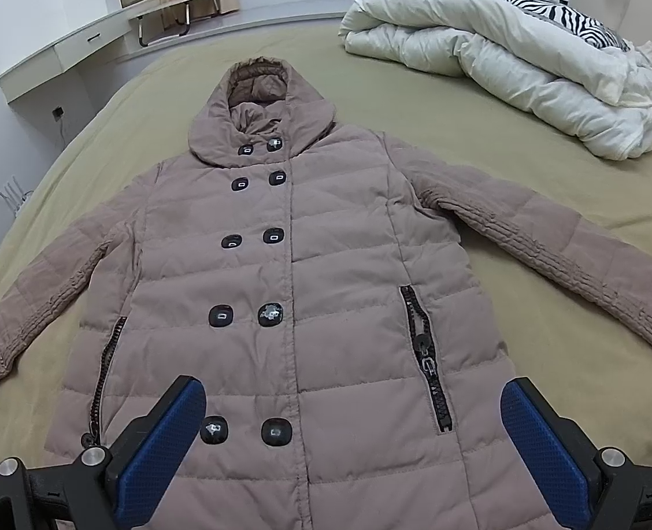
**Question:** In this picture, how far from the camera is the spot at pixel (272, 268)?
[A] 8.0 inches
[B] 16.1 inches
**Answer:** [B]

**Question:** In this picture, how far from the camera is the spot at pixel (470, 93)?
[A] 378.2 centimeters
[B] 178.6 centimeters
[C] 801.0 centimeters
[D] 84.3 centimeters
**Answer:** [D]

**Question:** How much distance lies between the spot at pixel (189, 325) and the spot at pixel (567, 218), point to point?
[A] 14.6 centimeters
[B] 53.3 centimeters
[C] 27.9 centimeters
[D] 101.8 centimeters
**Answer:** [B]

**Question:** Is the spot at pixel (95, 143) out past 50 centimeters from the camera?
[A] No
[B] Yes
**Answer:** [B]

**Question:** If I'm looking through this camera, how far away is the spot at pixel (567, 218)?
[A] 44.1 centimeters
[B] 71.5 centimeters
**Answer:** [A]

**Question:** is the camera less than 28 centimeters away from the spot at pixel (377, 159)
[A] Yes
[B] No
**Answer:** [B]

